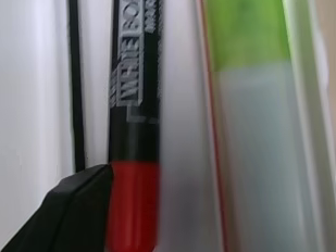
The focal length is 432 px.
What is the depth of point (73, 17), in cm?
15.6
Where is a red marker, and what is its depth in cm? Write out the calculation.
Location: (135, 115)
Edge pixels: (109, 83), (159, 84)
Size in pixels = √((159 − 109)² + (84 − 83)²) = 50 px
Physical size ≈ 1.7 cm
Depth = focal length × physical size / size in pixels = 432 × 1.7 / 50 = 14.7 cm
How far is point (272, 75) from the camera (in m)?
0.140
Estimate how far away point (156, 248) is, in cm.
14.5
